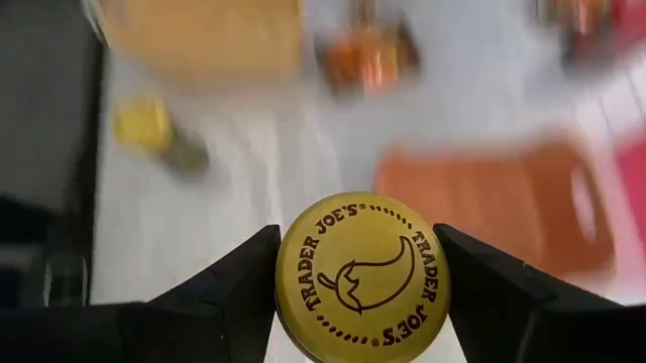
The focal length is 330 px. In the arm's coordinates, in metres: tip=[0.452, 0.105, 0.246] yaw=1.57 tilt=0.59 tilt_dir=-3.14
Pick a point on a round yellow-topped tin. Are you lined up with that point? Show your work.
Round yellow-topped tin: at (363, 275)
Where the gripper would land: (361, 237)
Error right in the picture ≈ -0.001 m
Error up in the picture ≈ -0.011 m
Picture right, in the arm's axes = (cos(yaw), sin(yaw)) = (cos(1.57), sin(1.57)) = (0.001, 1.000)
Picture up, in the arm's axes = (-sin(yaw), cos(yaw)) = (-1.000, 0.001)
Move = error right · picture right + error up · picture up = -0.001 · (0.001, 1.000) + (-0.011) · (-1.000, 0.001) = (0.011, -0.001) m
Target = tip + move = (0.452, 0.105) + (0.011, -0.001) = (0.463, 0.104) m
Distance to move = √(0.011² + (-0.001)²) = 0.011 m
Lined up (within 0.02 m)? 0.011 < 0.02, so yes
